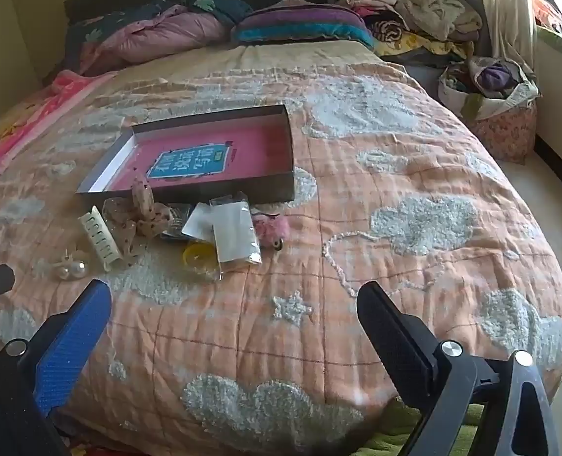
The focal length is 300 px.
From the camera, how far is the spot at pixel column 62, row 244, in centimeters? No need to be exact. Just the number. 33
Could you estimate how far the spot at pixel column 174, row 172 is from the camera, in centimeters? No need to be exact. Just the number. 43
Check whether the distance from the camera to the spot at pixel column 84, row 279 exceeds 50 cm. no
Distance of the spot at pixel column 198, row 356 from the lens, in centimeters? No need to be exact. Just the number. 24
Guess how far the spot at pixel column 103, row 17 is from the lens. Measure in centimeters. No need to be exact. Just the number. 112
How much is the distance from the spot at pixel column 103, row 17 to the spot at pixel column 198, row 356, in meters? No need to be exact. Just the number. 1.74
